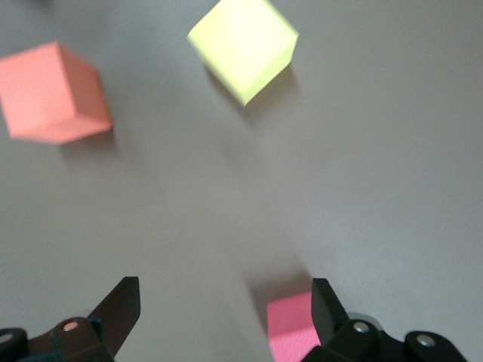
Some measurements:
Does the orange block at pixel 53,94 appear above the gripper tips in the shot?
Yes
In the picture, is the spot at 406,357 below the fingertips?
Yes
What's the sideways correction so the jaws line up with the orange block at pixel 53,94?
14.6 centimeters to the left
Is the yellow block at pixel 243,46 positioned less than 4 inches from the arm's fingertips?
No
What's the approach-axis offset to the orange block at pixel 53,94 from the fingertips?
8.4 centimeters
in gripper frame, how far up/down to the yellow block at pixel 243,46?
16.3 centimeters up
